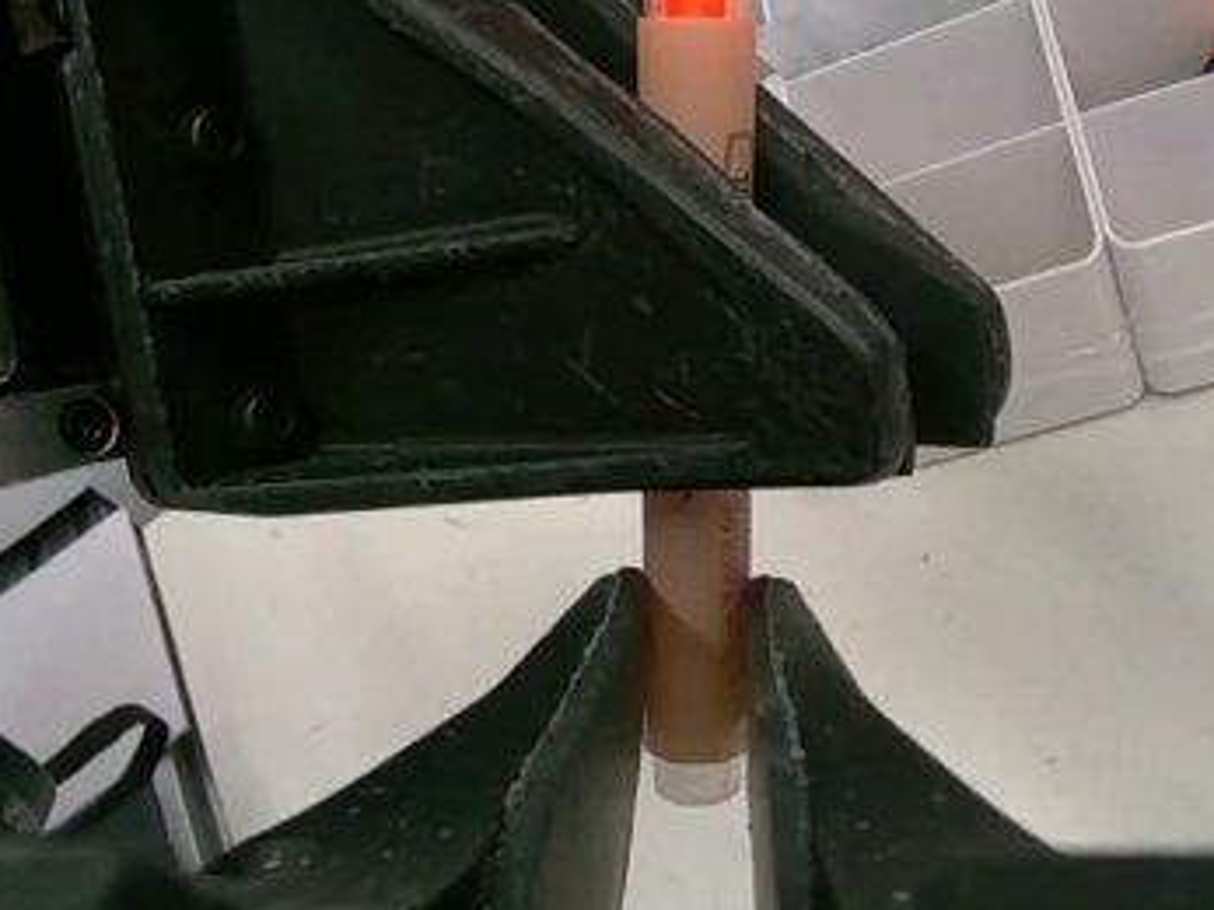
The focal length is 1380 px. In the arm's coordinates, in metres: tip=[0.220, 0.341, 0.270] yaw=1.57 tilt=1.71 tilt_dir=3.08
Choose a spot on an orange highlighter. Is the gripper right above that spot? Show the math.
Orange highlighter: at (694, 40)
Spot straight below the gripper: (695, 614)
Error right in the image ≈ 0.023 m
Error up in the image ≈ 0.017 m
Image right, in the arm's axes = (cos(yaw), sin(yaw)) = (cos(1.57), sin(1.57)) = (0.001, 1.000)
Image up, in the arm's axes = (-sin(yaw), cos(yaw)) = (-1.000, 0.001)
Move = error right × image right + error up × image up = 0.023 × (0.001, 1.000) + 0.017 × (-1.000, 0.001) = (-0.017, 0.023) m
Goal = tip + move = (0.220, 0.341) + (-0.017, 0.023) = (0.203, 0.364) m
Length of the move = √((-0.017)² + 0.023²) = 0.029 m
Lined up (within 0.02 m)? 0.029 ≥ 0.02, so no
